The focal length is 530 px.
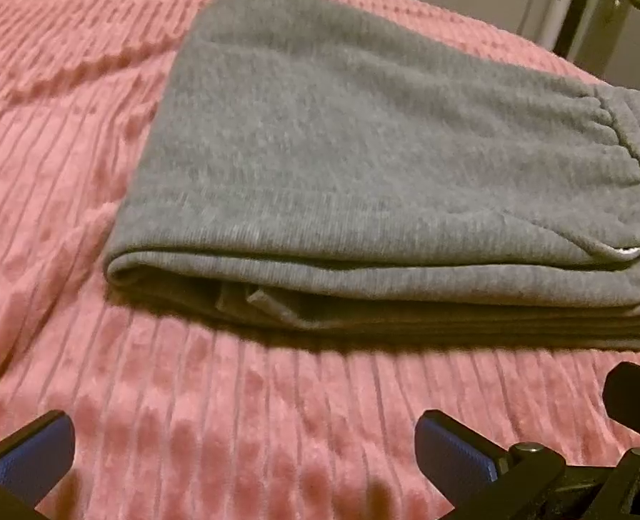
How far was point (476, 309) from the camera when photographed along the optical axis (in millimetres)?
230

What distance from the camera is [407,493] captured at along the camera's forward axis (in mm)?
182

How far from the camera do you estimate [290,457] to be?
0.18m

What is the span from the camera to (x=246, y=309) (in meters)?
0.22

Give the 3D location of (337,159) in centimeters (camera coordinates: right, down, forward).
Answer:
(0.9, -4.9, 26.1)

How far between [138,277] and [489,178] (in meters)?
0.18

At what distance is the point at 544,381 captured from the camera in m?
0.23

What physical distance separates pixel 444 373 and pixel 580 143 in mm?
179

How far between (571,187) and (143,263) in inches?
8.87

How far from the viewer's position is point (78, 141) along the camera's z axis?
29.0cm

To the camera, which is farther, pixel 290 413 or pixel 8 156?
pixel 8 156

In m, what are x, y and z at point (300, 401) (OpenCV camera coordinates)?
(-0.007, 0.055, 0.203)

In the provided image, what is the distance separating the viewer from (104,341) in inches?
7.98

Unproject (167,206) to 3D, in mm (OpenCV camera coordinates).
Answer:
(-62, -23, 213)

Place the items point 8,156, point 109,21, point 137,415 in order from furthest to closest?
point 109,21
point 8,156
point 137,415

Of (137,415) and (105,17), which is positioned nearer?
(137,415)

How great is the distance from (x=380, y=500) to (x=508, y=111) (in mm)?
248

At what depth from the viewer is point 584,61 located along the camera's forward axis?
1.46 m

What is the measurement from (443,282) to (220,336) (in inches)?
3.73

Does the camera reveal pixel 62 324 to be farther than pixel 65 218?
No

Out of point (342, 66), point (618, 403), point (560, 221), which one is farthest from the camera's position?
point (342, 66)

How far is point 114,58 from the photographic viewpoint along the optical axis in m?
0.36

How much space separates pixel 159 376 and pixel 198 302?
3.6 centimetres
